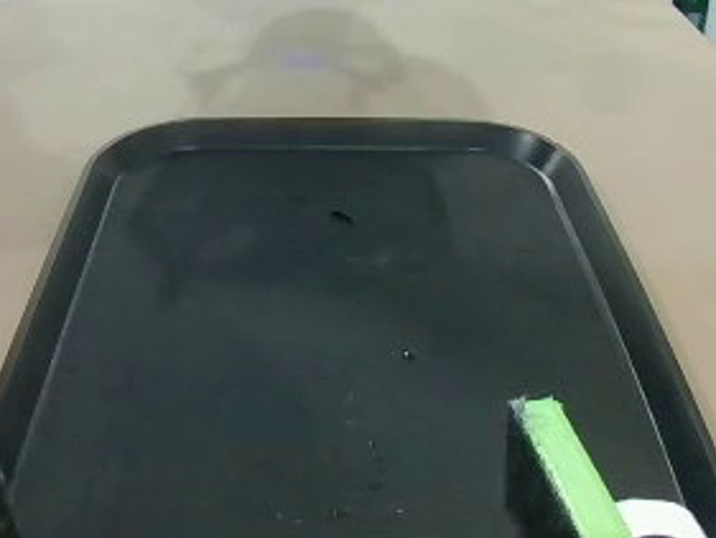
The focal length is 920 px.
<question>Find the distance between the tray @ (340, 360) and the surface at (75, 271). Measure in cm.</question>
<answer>13.4 cm</answer>
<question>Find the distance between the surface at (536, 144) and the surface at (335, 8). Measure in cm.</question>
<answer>26.3 cm</answer>
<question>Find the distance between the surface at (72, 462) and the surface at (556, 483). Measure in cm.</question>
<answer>24.7 cm</answer>
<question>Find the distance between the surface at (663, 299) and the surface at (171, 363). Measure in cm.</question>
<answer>22.6 cm</answer>
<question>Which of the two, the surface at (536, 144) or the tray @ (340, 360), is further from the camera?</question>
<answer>the surface at (536, 144)</answer>
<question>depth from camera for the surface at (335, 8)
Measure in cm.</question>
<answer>70.6 cm</answer>
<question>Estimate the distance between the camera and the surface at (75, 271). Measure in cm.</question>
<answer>41.6 cm</answer>
